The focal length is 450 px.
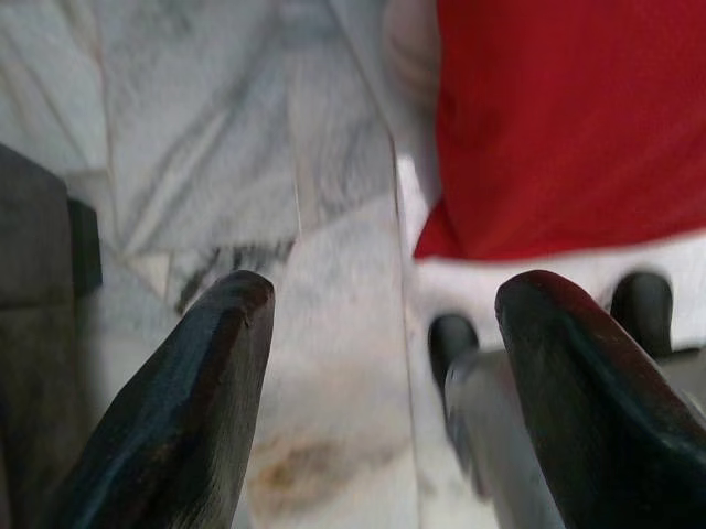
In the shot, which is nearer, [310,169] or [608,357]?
[608,357]

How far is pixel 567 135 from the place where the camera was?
35.2cm

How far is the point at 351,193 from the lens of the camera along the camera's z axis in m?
0.632

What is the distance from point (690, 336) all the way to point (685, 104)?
0.386 metres

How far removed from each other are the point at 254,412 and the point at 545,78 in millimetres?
311

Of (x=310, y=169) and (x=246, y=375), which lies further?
(x=310, y=169)

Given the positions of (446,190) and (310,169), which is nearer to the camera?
(446,190)

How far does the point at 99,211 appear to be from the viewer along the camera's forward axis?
2.242 ft

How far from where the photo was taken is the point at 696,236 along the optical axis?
22.80 inches

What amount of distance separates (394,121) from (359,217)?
0.143 metres

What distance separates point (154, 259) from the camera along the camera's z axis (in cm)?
67.3

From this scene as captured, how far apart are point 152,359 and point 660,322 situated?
0.663m

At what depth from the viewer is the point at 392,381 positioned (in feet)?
2.056

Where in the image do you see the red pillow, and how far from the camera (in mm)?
[574, 122], 341 mm

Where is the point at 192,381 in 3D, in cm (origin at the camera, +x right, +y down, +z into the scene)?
(-2.2, 1.6, 6.1)

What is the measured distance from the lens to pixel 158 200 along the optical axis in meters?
0.671

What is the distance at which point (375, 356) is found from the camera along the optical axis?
0.629m

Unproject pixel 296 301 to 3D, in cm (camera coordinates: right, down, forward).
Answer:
(-8.1, 5.6, 64.3)
